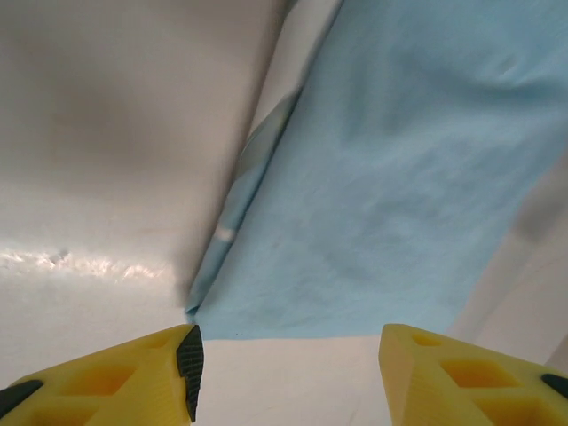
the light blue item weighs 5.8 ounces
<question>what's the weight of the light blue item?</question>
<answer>5.8 ounces</answer>
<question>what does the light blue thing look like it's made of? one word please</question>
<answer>fabric</answer>
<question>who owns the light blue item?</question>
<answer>can't tell from the photo</answer>
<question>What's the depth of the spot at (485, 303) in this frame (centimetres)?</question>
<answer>31.6 centimetres</answer>
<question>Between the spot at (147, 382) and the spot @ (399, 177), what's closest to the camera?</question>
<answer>the spot at (147, 382)</answer>
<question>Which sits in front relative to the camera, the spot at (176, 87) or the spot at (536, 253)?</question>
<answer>the spot at (176, 87)</answer>
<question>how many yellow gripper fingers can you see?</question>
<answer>two of them</answer>
